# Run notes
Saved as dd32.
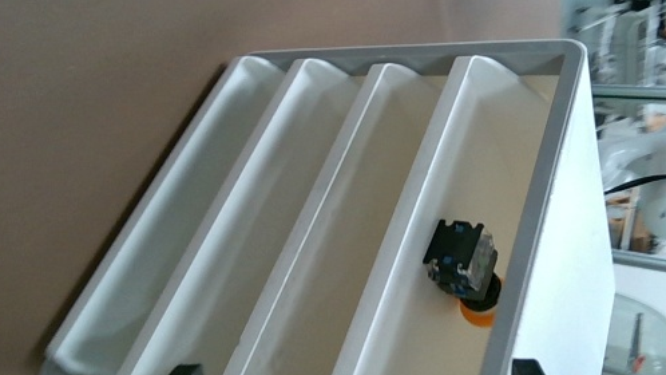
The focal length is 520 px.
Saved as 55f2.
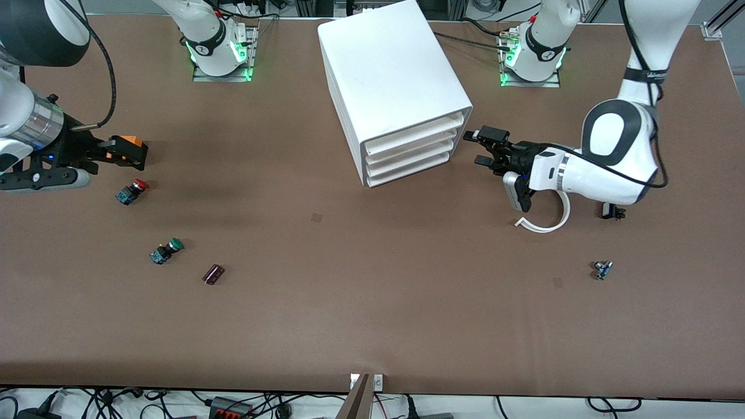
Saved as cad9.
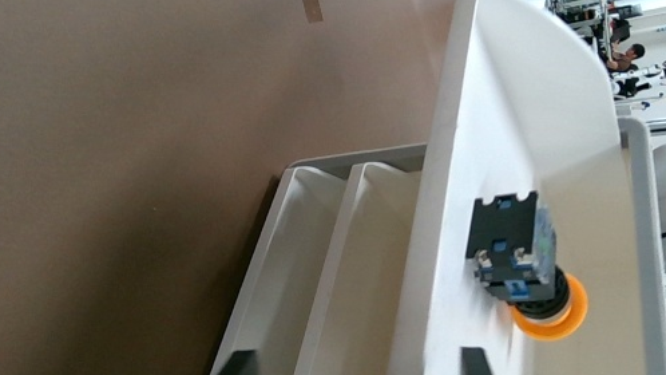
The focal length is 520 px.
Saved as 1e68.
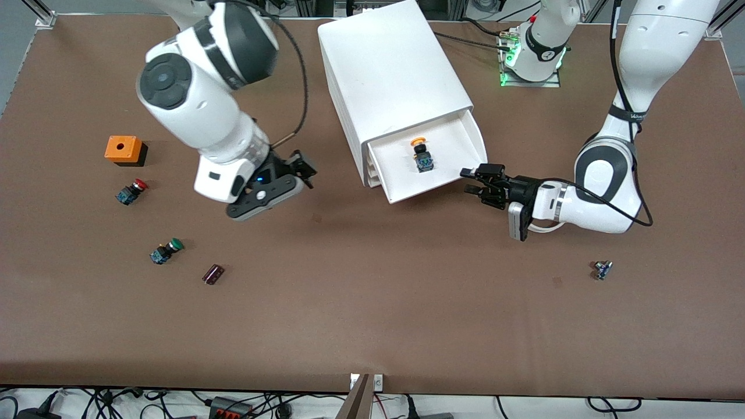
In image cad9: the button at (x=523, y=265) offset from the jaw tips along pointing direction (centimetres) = 5.0
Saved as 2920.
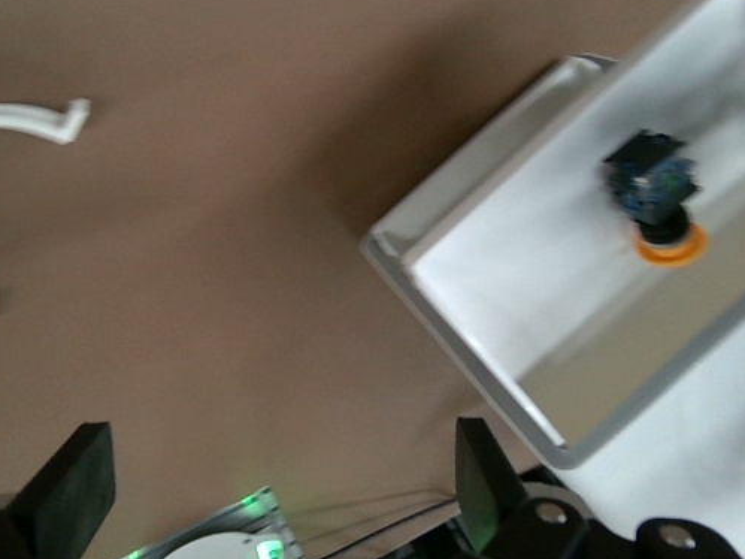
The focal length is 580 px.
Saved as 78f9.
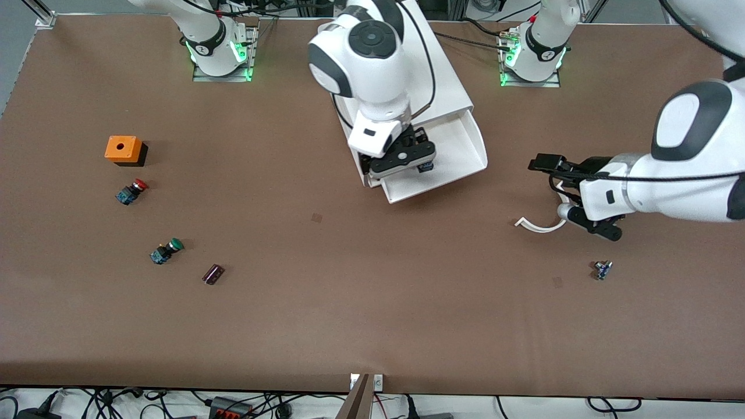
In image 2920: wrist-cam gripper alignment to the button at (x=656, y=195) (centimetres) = right 20.8; up 5.6
